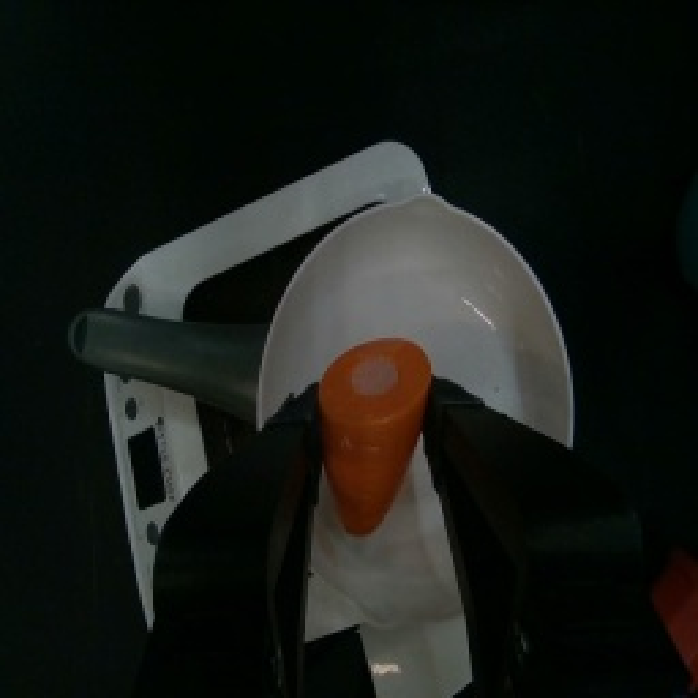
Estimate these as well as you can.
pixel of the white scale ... column 203, row 287
